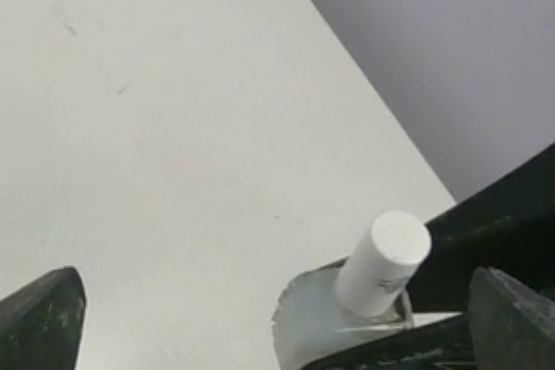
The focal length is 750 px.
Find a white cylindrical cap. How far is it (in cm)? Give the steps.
Pixel: (396, 243)
Edges: (357, 246), (407, 281)
Span in pixels = sqrt((407 - 357)**2 + (281 - 246)**2) = 61 px
Real span ~ 1.5 cm
Depth = focal length * real span / span in pixels = 750 * 1.5 / 61 = 18.4 cm
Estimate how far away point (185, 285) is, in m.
0.588
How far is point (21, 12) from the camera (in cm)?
61.3
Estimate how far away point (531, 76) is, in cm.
75.3
